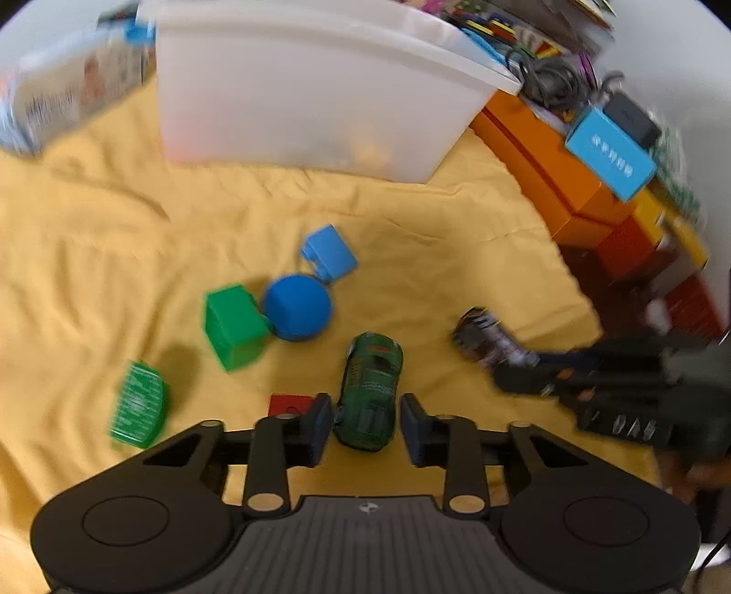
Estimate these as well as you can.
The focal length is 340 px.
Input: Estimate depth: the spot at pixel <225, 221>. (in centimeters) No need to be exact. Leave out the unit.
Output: 20
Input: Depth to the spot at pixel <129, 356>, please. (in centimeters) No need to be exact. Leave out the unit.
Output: 14
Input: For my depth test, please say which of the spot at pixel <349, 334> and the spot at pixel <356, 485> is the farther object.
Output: spot at pixel <349, 334>
